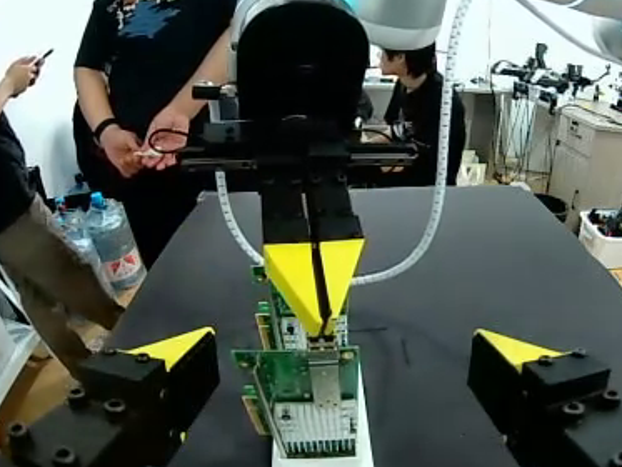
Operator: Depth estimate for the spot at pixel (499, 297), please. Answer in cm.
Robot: 38.8
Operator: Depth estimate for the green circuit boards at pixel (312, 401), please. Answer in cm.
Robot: 18.8
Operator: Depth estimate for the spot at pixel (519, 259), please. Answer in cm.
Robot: 44.5
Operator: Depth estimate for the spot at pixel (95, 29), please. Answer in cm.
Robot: 61.7
